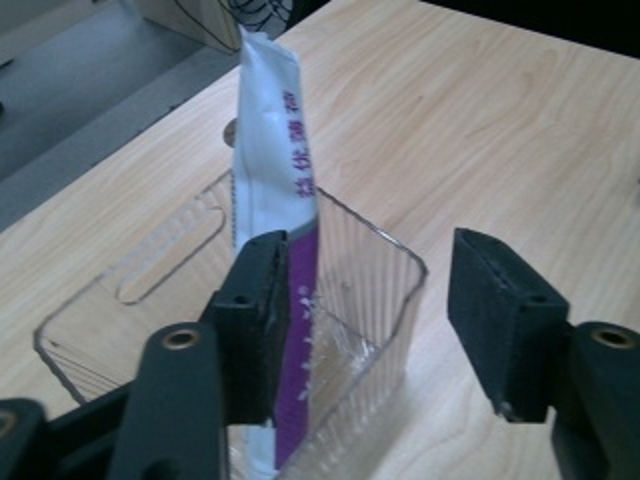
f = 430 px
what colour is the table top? light wood brown
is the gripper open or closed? open
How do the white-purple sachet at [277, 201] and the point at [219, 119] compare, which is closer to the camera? the white-purple sachet at [277, 201]
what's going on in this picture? a dark two-jawed gripper is open over a wooden table, with a tall, slim packet standing in a clear plastic basket.
